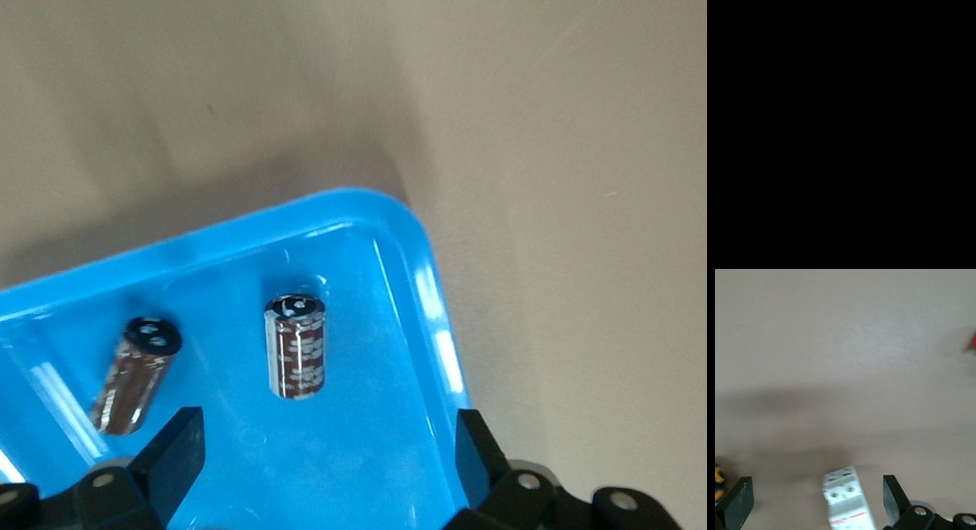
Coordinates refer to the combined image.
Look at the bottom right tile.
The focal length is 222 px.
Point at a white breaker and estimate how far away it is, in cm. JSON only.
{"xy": [846, 501], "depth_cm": 22.4}
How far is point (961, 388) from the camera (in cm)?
25.9
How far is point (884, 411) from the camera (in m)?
0.26
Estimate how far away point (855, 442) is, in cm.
26.5
